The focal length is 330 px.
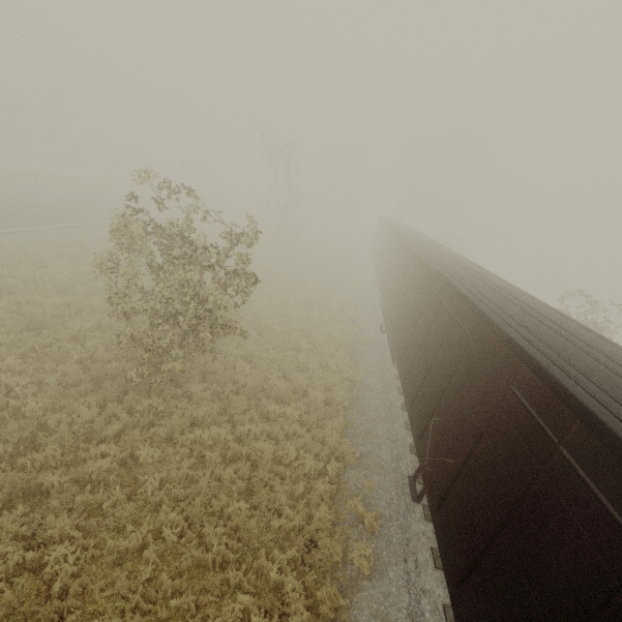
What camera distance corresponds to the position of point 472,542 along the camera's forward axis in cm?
501

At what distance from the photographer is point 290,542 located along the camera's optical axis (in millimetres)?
6591

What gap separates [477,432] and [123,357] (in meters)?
10.3

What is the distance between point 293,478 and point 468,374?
16.0 feet

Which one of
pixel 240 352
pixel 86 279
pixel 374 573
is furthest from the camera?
pixel 86 279

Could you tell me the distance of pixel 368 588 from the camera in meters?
6.13

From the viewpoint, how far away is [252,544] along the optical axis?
6671 mm

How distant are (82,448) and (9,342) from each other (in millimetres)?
4748

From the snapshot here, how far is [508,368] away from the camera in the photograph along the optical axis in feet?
18.0

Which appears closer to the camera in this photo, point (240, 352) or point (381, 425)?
point (381, 425)

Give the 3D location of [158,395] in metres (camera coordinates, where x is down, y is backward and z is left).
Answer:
(2.51, -9.73, 4.51)

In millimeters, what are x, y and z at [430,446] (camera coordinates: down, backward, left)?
(2981, -7374, -2614)

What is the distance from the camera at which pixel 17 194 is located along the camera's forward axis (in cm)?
2303

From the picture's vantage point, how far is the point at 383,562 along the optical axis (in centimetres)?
663

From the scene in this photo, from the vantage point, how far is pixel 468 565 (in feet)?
16.2

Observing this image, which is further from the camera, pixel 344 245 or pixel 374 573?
pixel 344 245

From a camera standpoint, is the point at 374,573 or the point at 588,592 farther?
the point at 374,573

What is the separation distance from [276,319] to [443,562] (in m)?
11.7

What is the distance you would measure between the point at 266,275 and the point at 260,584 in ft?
59.8

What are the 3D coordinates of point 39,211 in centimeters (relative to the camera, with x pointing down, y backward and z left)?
(-634, -2068, 1731)

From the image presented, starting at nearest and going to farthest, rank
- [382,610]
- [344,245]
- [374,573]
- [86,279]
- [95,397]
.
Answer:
[382,610] < [374,573] < [95,397] < [86,279] < [344,245]
